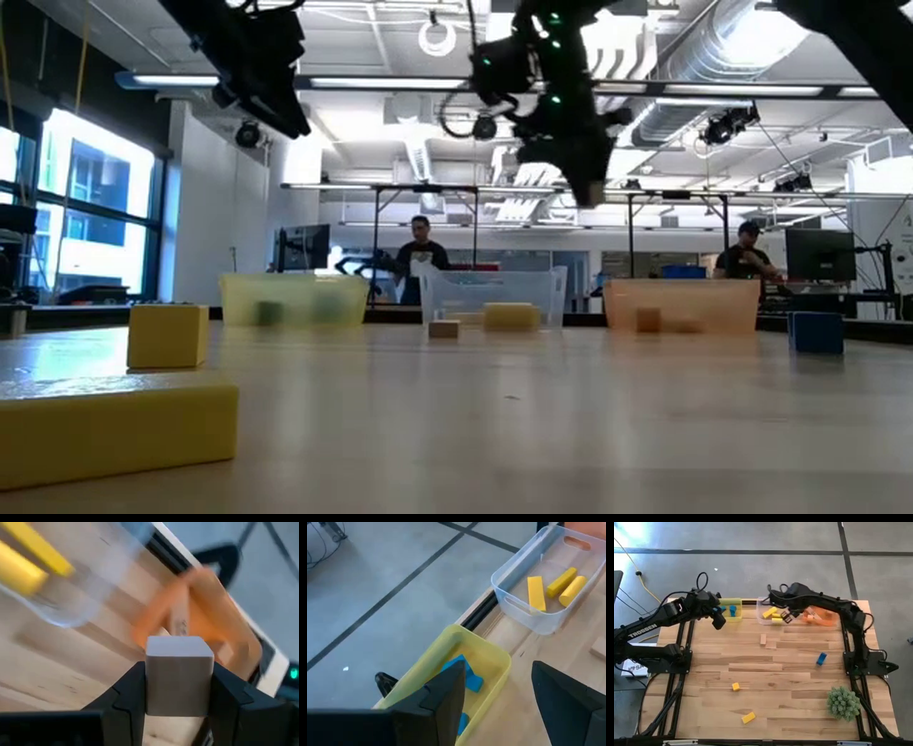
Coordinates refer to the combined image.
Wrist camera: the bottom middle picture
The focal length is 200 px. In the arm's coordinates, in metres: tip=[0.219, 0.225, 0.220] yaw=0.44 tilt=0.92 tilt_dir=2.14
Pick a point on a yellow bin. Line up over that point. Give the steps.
Yellow bin: at (486, 663)
Spot straight below the gripper: (518, 728)
Error right in the image: about -0.049 m
Error up in the image: about 0.109 m
Image right, in the arm's axes = (cos(yaw), sin(yaw)) = (cos(0.44), sin(0.44)) = (0.905, 0.426)
Image up, in the arm's axes = (-sin(yaw), cos(yaw)) = (-0.426, 0.905)
Move = error right * image right + error up * image up = -0.049 * (0.905, 0.426) + 0.109 * (-0.426, 0.905) = (-0.091, 0.078) m
Target = tip + move = (0.219, 0.225) + (-0.091, 0.078) = (0.128, 0.303) m
Distance to move = sqrt((-0.091)^2 + 0.078^2) = 0.120 m
Lined up to begin with (within 0.02 m)? 0.120 >= 0.02, so no
